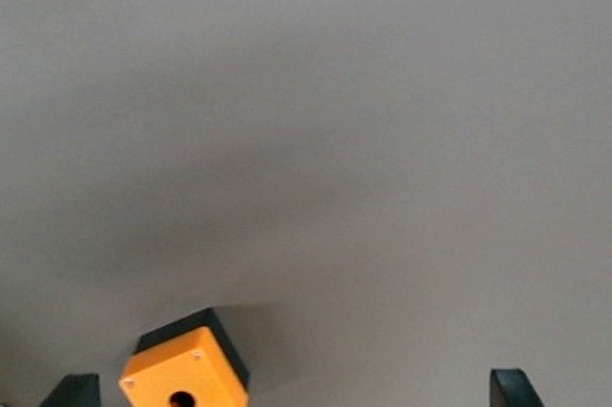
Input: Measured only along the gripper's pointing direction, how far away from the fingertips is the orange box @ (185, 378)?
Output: 0.333 meters
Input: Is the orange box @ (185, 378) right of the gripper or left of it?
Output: Left
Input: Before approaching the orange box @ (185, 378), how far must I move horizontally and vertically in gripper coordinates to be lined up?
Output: 0.105 meters left; 0.163 meters down
